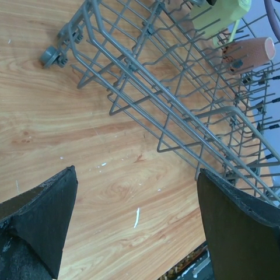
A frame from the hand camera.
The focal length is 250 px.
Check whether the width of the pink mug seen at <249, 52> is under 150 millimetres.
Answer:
yes
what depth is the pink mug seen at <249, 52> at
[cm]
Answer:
Roughly 58.6 centimetres.
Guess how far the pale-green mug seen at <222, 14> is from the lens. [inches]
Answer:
It's about 20.5 inches away.
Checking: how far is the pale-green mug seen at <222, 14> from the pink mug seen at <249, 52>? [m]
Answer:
Somewhere around 0.121 metres.
